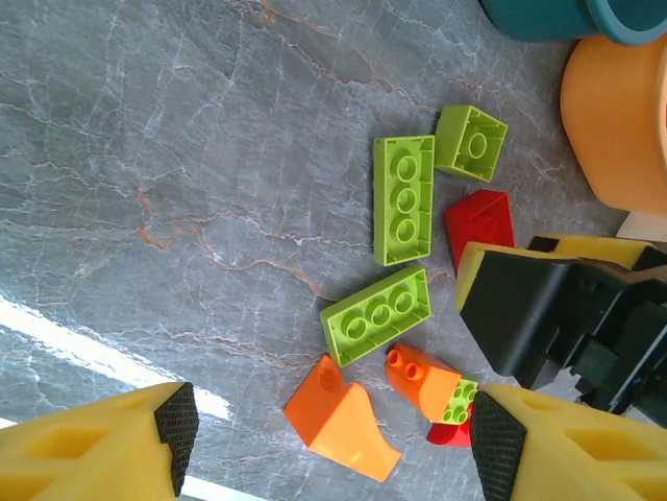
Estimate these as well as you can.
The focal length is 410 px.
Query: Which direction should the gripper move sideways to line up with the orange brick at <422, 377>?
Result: Right.
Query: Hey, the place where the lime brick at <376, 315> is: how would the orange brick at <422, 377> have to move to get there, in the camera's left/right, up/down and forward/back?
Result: 2.5 cm to the left, then 3.3 cm up, then 0.2 cm forward.
